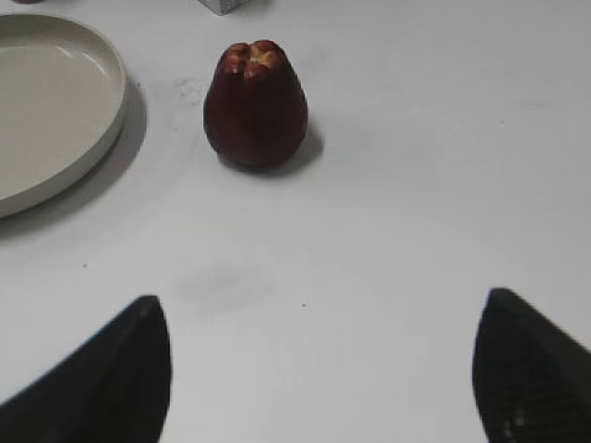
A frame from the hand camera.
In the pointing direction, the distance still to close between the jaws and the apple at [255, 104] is 277 millimeters.
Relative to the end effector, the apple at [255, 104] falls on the left.
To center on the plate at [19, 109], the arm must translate left.
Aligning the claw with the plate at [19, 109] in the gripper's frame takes 225 millimeters left and 46 millimeters down.
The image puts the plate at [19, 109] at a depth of 464 millimeters.
